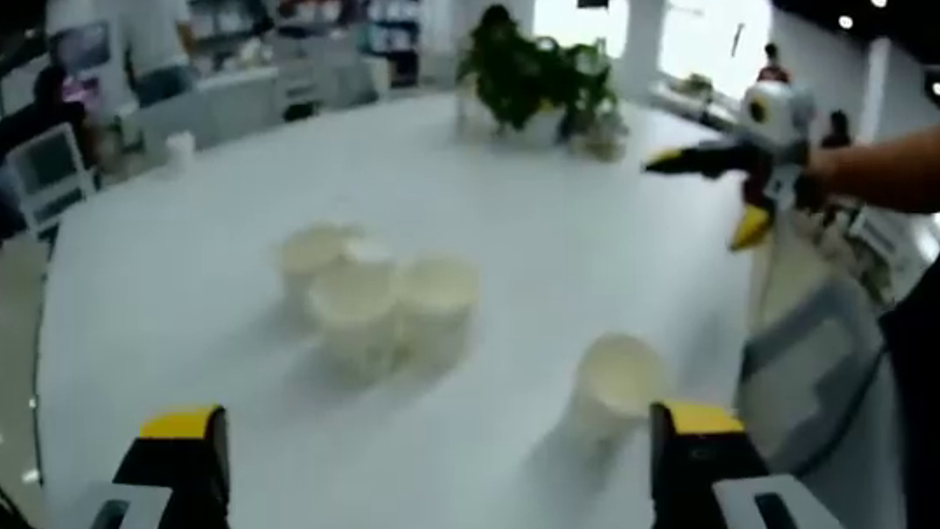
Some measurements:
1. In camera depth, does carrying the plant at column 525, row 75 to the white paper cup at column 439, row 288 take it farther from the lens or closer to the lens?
closer
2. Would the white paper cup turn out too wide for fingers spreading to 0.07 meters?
nope
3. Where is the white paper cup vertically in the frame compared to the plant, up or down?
down
